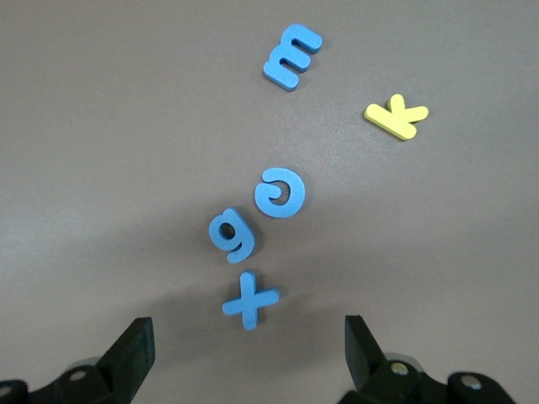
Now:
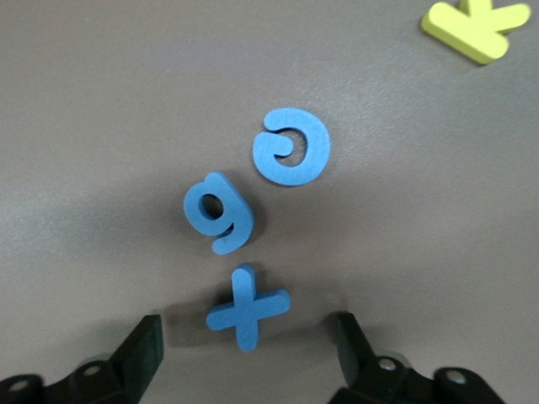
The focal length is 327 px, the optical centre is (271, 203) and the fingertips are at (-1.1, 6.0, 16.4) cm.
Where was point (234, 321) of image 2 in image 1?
[240, 308]
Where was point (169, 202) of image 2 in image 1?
[197, 227]
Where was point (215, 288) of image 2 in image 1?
[228, 286]
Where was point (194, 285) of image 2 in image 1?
[213, 284]
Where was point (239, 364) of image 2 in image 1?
[243, 337]
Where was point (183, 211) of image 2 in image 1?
[208, 234]
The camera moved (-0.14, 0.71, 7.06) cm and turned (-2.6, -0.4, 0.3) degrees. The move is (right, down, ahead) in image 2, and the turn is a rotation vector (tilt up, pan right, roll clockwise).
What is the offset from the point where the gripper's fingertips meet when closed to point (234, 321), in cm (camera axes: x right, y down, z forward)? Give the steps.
Same point in image 1: (240, 308)
Lens distortion: small
Corrected for the turn = (240, 308) rotated by (2.6, 0.4, -0.3) degrees = (243, 292)
Disparity in y = 292 - 321 = -29 px
Pixels from centre = 292 - 203 = 89 px
Depth = (focal length · move down - pixels from centre · move ahead) / disparity = (327 · 0.71 - 89 · 7.06) / (-29) = (232.17 - 628.34) / (-29) = -396.17 / (-29) = 13.7 cm
Right of the camera = (x - centre x) · depth / focal length = (234 - 271) · 13.7 / 327 = -1.6 cm
Down from the camera = (y - centre y) · depth / focal length = (321 - 203) · 13.7 / 327 = 4.9 cm
Offset = (right, down, depth) - fingertips = (-1.6, 4.9, 13.7) - (-1.1, 6.0, 16.4) = (-0.5, -1.1, -2.7) cm
Between the fingers? maybe
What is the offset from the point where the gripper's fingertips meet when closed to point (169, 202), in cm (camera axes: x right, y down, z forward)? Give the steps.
Same point in image 1: (197, 227)
Lens distortion: small
Corrected for the turn = (197, 227) rotated by (2.6, 0.4, -0.3) degrees = (200, 212)
Disparity in x = 200 - 169 = 31 px
Pixels from centre = 200 - 271 = -71 px
Depth = (focal length · move right - pixels from centre · move ahead) / disparity = (327 · (-0.14) - (-71) · 7.06) / 31 = (-45.78 - (-501.26)) / 31 = 455.48 / 31 = 14.7 cm
Right of the camera = (x - centre x) · depth / focal length = (169 - 271) · 14.7 / 327 = -4.6 cm
Down from the camera = (y - centre y) · depth / focal length = (202 - 203) · 14.7 / 327 = 0.0 cm
Offset = (right, down, depth) - fingertips = (-4.6, 0.0, 14.7) - (-1.1, 6.0, 16.4) = (-3.5, -6.0, -1.7) cm
Between the fingers? no
